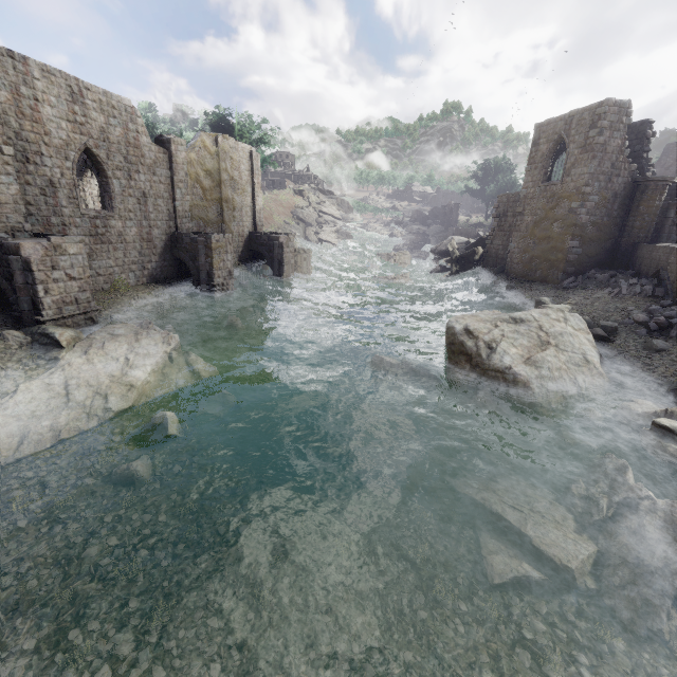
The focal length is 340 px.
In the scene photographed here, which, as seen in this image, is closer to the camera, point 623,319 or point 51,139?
point 51,139

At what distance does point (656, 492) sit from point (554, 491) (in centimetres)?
235

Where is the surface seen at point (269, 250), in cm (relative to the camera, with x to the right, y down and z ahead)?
(-618, -788, 3019)

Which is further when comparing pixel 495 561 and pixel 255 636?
pixel 495 561

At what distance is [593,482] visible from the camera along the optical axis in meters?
8.76

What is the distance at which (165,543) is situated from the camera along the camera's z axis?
730cm

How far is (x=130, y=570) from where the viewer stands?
21.9ft

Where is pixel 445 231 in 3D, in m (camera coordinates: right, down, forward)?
(18.45, -18.45, 58.16)

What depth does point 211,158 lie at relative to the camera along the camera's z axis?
2438 cm

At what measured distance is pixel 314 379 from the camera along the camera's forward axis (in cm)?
1468

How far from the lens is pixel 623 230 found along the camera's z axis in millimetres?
23188

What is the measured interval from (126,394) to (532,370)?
44.6ft

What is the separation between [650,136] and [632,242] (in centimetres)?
768

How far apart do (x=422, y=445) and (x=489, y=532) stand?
3367mm

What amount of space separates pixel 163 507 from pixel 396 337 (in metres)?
14.7

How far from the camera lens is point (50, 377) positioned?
35.4 ft

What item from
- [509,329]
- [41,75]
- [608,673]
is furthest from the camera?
[41,75]

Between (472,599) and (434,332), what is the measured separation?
1554cm

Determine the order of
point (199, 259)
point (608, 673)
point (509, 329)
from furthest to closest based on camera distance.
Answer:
point (199, 259)
point (509, 329)
point (608, 673)

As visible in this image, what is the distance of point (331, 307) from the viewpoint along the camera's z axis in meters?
24.5

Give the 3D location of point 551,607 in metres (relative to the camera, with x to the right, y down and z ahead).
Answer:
(4.13, 5.22, 6.56)

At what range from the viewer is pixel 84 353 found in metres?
12.2

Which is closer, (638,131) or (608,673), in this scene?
(608,673)
